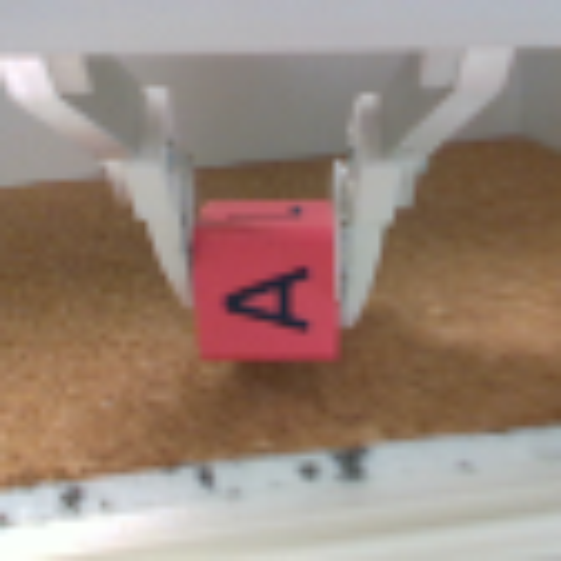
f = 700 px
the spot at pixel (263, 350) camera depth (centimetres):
19.0
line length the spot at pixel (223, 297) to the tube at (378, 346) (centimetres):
not found
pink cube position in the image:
(270, 290)
